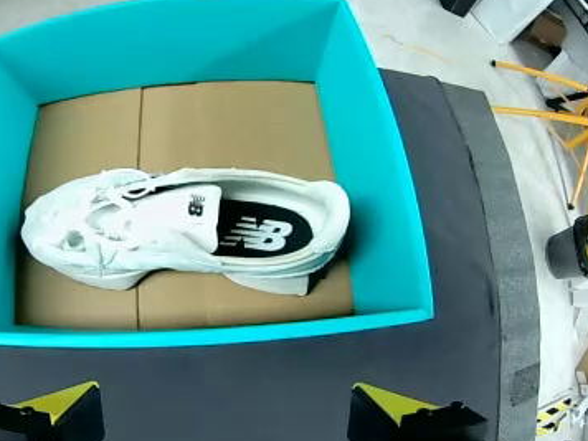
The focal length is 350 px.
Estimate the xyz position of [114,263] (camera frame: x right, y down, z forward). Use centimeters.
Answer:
(-13.9, 3.2, 24.3)

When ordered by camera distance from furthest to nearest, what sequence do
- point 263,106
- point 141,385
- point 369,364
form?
point 263,106
point 369,364
point 141,385

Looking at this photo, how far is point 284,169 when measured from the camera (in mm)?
367

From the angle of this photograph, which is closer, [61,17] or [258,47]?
[61,17]

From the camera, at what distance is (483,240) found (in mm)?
403

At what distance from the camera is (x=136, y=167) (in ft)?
1.11

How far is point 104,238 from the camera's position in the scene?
0.23 meters

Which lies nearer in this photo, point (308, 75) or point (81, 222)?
point (81, 222)

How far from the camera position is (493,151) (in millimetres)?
455

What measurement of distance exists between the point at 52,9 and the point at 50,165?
1881mm

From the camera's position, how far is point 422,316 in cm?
20.9

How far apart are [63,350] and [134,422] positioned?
10.3cm

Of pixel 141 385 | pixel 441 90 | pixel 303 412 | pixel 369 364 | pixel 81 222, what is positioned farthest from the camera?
pixel 441 90

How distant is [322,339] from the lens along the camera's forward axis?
0.33 m

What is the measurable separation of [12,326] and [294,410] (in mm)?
308

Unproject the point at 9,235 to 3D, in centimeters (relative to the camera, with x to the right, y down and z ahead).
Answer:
(-29.4, 0.7, 27.4)

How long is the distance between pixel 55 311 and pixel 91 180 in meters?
0.15

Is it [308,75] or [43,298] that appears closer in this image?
[43,298]

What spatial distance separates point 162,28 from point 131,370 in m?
0.34

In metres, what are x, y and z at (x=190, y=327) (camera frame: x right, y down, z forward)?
(-0.095, 0.100, 0.303)

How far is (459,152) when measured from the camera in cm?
43.6

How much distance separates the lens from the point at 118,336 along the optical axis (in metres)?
0.17

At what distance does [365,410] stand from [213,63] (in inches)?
14.45
